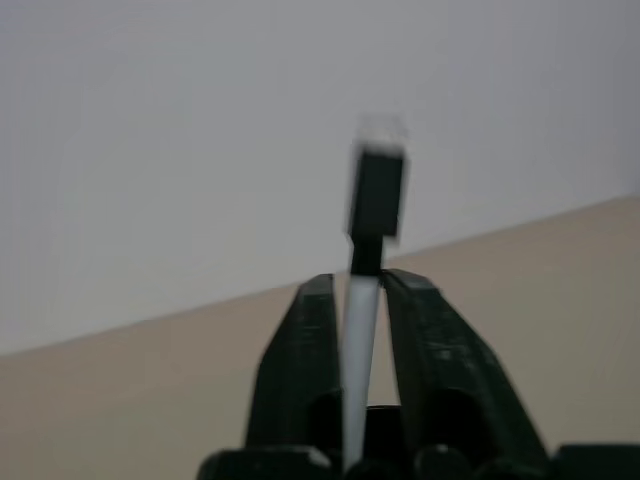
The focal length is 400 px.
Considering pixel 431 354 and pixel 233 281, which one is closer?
pixel 431 354

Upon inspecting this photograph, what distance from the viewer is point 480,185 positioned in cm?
64.8

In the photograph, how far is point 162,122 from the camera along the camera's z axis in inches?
19.20

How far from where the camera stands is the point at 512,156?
653mm

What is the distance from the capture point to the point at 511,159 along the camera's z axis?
654 millimetres

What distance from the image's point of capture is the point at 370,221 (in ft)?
0.340

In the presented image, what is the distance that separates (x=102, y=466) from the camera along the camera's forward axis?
0.279 m

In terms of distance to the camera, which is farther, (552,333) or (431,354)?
(552,333)

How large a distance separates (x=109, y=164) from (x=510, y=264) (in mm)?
522

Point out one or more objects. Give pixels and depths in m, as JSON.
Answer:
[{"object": "black-capped marker", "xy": [368, 261], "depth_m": 0.105}]

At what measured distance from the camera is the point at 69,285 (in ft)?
1.646

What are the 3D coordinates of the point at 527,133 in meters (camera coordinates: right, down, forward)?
(0.344, -0.181, 0.649)

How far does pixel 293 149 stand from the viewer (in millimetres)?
542

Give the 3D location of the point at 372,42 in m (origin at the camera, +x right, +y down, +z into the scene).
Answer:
(0.072, -0.274, 0.537)

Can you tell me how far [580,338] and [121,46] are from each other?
1.855ft

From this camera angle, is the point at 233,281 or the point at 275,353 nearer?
the point at 275,353

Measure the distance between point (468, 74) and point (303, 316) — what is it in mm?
618

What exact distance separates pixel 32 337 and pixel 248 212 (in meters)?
0.321
